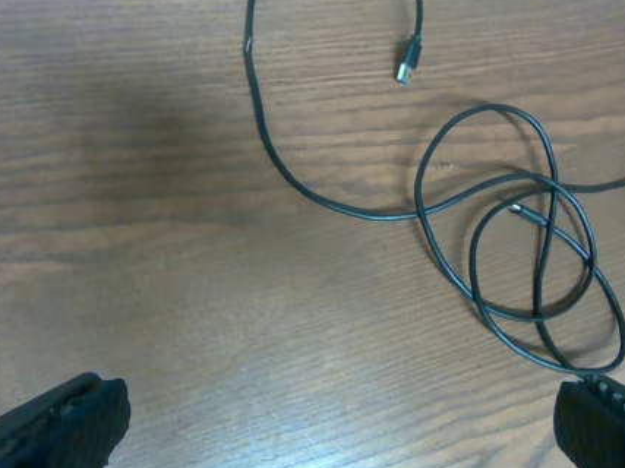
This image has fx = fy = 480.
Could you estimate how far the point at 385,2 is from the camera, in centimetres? ~36.9cm.
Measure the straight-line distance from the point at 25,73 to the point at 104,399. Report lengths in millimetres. ~277mm.
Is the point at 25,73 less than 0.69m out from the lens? Yes.
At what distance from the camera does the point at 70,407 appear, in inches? ~3.2in.
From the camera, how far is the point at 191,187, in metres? ~0.297m.
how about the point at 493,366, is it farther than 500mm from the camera No.
